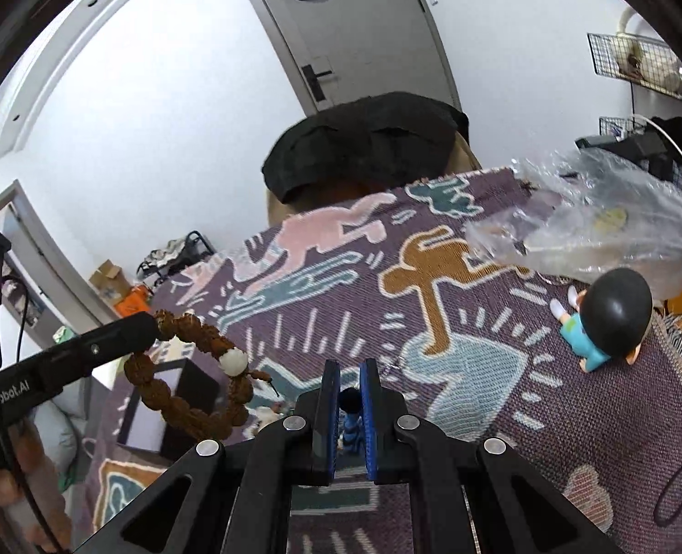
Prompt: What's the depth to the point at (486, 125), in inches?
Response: The depth is 45.4 inches.

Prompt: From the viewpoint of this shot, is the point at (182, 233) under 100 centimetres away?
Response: No.

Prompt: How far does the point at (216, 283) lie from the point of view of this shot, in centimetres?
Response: About 49.6 centimetres.

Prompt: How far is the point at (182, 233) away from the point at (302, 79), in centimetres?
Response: Straight line: 135.1 centimetres.

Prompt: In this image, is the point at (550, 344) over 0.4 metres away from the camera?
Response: No.

